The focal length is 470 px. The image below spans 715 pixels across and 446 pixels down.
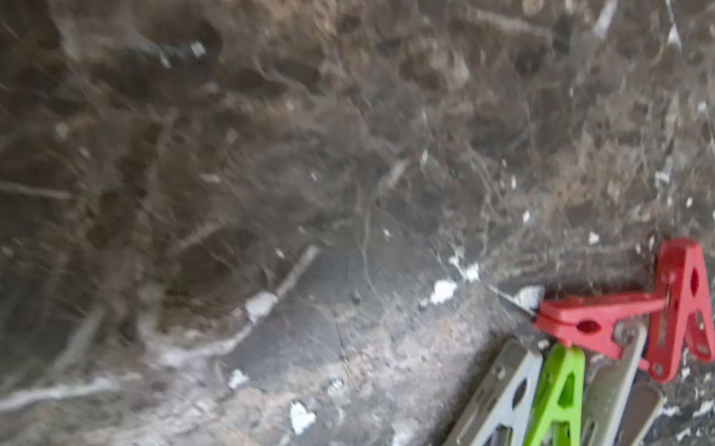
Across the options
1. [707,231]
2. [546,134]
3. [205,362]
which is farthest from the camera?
[707,231]

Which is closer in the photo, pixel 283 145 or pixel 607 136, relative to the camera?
pixel 283 145

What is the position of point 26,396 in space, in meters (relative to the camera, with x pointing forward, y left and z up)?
(0.125, 0.090, -0.044)

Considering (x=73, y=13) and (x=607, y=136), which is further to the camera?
(x=607, y=136)

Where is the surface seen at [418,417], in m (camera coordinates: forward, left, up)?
(0.167, -0.022, -0.067)

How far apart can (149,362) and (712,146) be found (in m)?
0.230

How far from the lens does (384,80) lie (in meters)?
0.148

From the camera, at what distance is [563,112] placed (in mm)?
172

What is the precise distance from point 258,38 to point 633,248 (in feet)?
0.534

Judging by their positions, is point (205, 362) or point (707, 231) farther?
point (707, 231)

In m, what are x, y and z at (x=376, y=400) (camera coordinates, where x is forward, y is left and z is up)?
(0.161, -0.007, -0.058)

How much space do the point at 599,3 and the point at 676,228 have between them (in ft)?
0.307

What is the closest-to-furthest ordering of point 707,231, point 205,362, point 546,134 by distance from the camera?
1. point 205,362
2. point 546,134
3. point 707,231

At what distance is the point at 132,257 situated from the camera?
130mm

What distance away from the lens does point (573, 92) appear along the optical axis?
0.565ft

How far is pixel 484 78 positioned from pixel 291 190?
74 mm

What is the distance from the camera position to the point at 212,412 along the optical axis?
0.142m

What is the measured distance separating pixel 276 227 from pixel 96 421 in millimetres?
73

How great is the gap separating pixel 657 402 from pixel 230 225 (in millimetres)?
183

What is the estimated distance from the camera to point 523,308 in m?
0.177

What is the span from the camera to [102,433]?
0.133 meters

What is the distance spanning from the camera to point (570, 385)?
0.181m

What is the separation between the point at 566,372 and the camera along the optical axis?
17.6 centimetres
